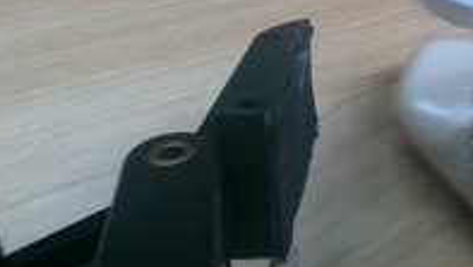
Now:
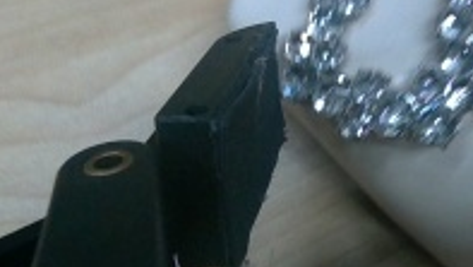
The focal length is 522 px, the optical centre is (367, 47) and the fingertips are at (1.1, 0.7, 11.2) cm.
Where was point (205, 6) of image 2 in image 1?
[342, 83]
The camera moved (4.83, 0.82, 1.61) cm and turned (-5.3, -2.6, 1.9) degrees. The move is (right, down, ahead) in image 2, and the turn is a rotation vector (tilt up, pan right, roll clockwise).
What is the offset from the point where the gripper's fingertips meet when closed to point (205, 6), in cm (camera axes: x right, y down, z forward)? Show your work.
Match in image 1: (342, 83)
Lens distortion: small
Corrected for the turn = (342, 83) rotated by (5.3, 2.6, -1.9) degrees = (366, 35)
Shift in x = 366 - 205 = 161 px
Pixels from centre = 366 - 367 = -1 px
Depth = (focal length * move right - pixels from centre * move ahead) / shift = (522 * 4.83 - (-1) * 1.61) / 161 = (2521.26 - (-1.61)) / 161 = 2522.87 / 161 = 15.7 cm
Right of the camera = (x - centre x) * depth / focal length = (205 - 367) * 15.7 / 522 = -4.9 cm
Down from the camera = (y - centre y) * depth / focal length = (6 - 47) * 15.7 / 522 = -1.2 cm
Offset = (right, down, depth) - fingertips = (-4.9, -1.2, 15.7) - (1.1, 0.7, 11.2) = (-6.0, -1.9, 4.5) cm
Between the fingers? no
